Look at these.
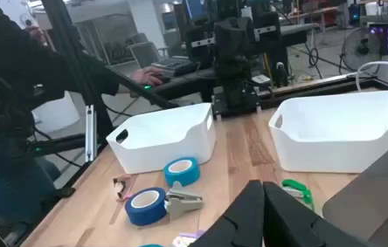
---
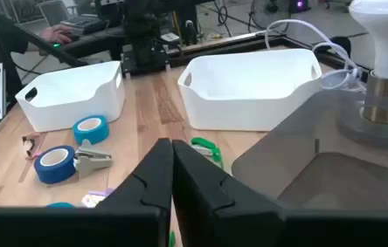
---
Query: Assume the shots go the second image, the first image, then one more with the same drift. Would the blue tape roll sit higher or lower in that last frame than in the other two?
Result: lower
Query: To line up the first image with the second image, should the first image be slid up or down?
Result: up
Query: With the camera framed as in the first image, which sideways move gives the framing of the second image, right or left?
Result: right
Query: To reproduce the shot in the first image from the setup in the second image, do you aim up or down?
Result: up
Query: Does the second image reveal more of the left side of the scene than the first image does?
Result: no
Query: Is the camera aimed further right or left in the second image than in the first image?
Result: right
